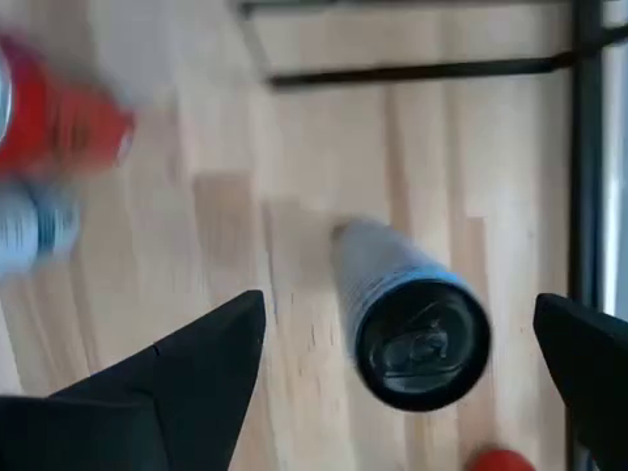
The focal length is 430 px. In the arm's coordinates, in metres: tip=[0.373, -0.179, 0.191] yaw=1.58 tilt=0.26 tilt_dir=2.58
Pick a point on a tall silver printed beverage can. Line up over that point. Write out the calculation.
Tall silver printed beverage can: at (12, 221)
Going straight down, the gripper lands at: (345, 222)
Gap right in the image ≈ -0.174 m
Gap up in the image ≈ 0.011 m
Image right, in the arm's axes = (cos(yaw), sin(yaw)) = (cos(1.58), sin(1.58)) = (-0.009, 1.000)
Image up, in the arm's axes = (-sin(yaw), cos(yaw)) = (-1.000, -0.009)
Move = gap right * image right + gap up * image up = -0.174 * (-0.009, 1.000) + 0.011 * (-1.000, -0.009) = (-0.009, -0.174) m
New position = tip + move = (0.373, -0.179) + (-0.009, -0.174) = (0.364, -0.353) m
Length of the move = sqrt((-0.009)^2 + (-0.174)^2) = 0.174 m
Lined up before moving (within 0.02 m)? 0.174 >= 0.02, so no
